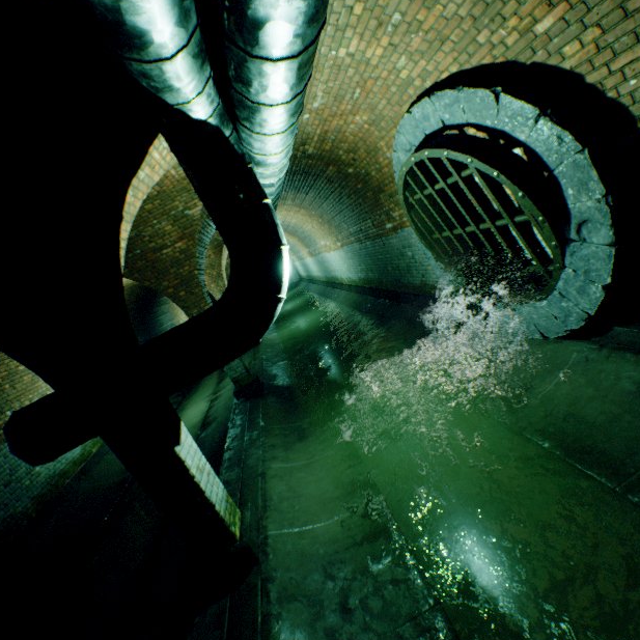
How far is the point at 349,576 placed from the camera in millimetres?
3018

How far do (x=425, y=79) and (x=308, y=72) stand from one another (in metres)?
2.25

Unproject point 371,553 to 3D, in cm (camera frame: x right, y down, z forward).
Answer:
(49, 221, 316)

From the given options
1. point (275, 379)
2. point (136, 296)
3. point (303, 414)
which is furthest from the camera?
point (136, 296)

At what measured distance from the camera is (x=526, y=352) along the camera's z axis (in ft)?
15.0

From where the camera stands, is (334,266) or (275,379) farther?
(334,266)

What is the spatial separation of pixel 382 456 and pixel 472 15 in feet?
15.7

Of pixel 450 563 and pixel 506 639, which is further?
pixel 450 563

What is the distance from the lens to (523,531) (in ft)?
9.32

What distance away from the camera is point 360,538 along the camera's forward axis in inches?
132

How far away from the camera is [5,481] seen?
663 cm

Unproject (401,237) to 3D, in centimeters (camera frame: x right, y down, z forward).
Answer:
(180, -183, 731)

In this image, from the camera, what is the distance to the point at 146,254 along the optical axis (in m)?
6.66

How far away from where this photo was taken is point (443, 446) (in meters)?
4.17

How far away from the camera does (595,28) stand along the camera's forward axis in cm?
239

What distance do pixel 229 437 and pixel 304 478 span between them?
2.39 metres

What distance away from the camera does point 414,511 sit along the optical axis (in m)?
3.52

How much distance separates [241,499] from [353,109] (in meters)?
5.59

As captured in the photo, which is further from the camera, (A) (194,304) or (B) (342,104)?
(A) (194,304)

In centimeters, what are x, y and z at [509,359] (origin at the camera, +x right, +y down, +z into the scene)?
(269, 55, 471)

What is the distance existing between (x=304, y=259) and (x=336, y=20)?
2010 cm

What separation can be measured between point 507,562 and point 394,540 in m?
0.95

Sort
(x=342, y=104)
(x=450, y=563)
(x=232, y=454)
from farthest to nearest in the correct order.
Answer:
(x=232, y=454)
(x=342, y=104)
(x=450, y=563)
